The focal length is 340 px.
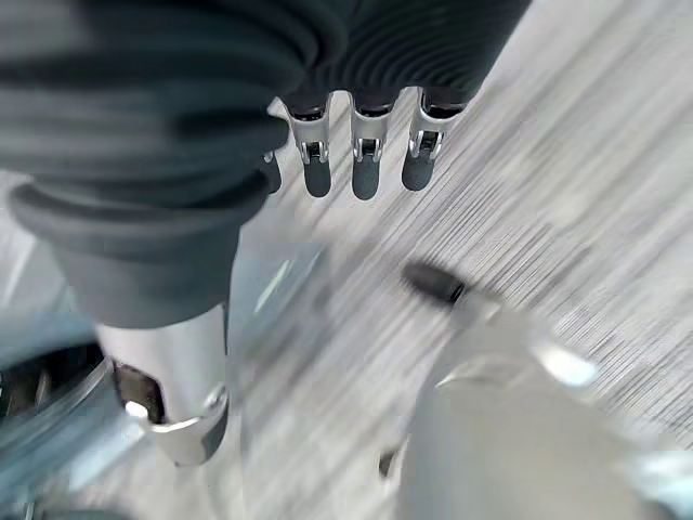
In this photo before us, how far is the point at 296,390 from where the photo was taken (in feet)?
2.384

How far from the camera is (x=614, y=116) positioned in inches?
20.08

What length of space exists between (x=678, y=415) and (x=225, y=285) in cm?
73.9

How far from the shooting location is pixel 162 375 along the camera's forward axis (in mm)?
65

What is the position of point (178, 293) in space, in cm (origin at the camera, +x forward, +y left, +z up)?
(5.7, 2.5, -0.3)

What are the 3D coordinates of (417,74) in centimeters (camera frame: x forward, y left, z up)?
(7.2, -1.8, 4.2)

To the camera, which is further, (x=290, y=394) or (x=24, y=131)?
(x=290, y=394)

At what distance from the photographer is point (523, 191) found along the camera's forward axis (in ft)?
1.829

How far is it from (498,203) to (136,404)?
613 millimetres

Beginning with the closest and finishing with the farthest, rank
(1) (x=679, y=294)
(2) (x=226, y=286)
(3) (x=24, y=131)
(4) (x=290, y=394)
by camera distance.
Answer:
1. (3) (x=24, y=131)
2. (2) (x=226, y=286)
3. (1) (x=679, y=294)
4. (4) (x=290, y=394)

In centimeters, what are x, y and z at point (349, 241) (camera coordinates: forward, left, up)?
(65.7, -3.8, 6.8)

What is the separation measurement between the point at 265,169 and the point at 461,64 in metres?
0.046

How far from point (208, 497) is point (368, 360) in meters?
0.550

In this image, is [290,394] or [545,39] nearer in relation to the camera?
[545,39]

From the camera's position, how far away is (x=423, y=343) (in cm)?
62.9

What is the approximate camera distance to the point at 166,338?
6.1 centimetres

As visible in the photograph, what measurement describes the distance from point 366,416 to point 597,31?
743mm

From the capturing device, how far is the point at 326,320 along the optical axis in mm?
689

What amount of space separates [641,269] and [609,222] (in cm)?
8.4

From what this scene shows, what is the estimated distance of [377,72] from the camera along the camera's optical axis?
7.0 centimetres

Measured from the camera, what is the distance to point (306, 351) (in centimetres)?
70.9

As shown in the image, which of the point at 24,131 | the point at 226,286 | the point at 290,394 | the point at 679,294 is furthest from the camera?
the point at 290,394

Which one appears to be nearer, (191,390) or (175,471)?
(191,390)
